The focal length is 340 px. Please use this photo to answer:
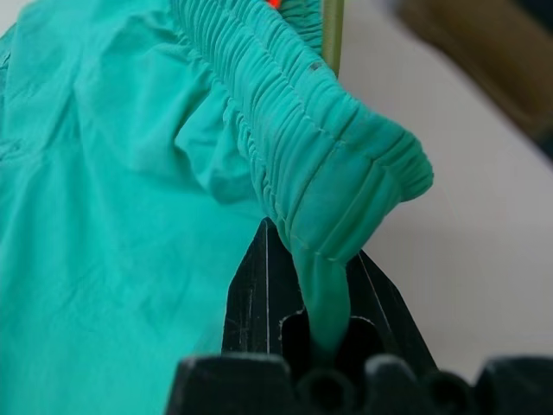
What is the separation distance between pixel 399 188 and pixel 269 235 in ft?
0.09

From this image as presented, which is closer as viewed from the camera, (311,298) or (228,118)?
(311,298)

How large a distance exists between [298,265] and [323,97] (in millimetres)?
31

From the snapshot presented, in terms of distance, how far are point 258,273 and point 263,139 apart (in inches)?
1.16

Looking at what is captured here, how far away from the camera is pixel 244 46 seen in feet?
0.30

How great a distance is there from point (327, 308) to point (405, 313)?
1.5 centimetres

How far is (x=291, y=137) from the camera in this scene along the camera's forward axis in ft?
0.22

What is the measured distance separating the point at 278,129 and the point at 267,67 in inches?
0.79

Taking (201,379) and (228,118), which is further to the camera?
(228,118)

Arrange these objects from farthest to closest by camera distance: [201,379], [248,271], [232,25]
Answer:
[232,25] > [248,271] > [201,379]

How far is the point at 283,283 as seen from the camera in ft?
0.20

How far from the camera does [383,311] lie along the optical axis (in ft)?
0.20

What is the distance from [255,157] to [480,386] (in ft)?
0.21

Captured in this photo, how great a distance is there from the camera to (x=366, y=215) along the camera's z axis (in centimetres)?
6.1

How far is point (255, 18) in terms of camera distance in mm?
88

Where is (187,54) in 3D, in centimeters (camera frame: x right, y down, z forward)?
(-3.2, -5.7, 12.9)

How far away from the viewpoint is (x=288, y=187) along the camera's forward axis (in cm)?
6.6

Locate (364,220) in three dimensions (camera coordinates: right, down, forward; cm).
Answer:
(1.6, 0.3, 6.1)

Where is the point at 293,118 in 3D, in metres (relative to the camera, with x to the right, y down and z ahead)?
(0.004, -0.017, 0.067)

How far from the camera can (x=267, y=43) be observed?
3.24 inches

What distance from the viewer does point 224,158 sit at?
0.347 ft

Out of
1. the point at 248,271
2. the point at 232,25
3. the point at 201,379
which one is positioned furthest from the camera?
the point at 232,25

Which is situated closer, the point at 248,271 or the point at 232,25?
the point at 248,271
